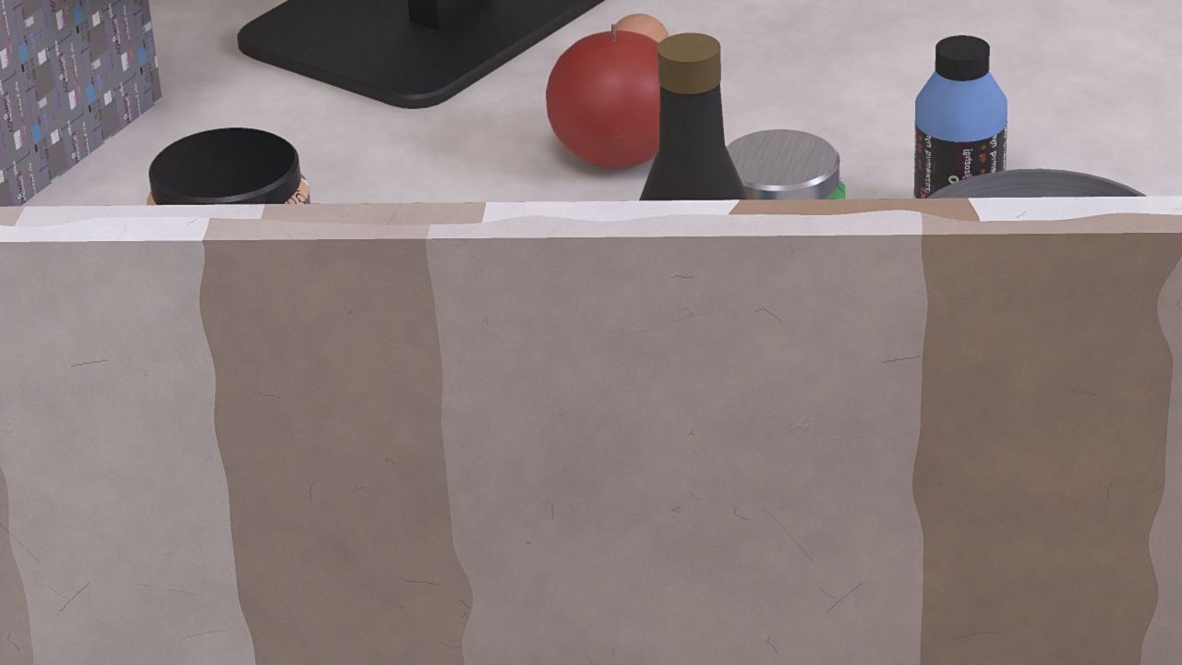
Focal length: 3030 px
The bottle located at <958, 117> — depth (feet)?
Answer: 5
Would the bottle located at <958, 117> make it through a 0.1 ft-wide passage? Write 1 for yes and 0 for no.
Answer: 0
